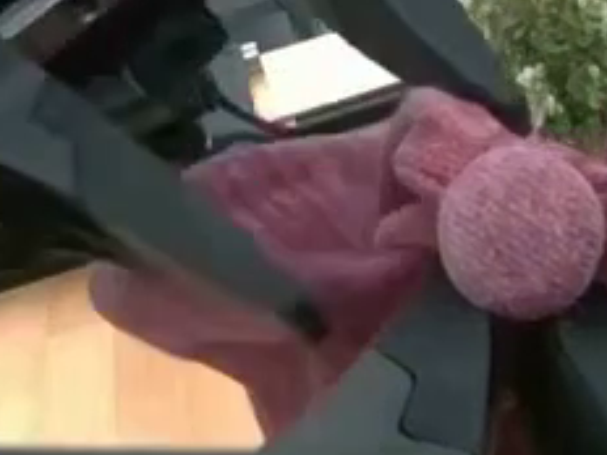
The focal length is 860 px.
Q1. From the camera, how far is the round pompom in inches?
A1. 3.5 in

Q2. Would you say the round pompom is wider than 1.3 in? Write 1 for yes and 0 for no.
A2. 0

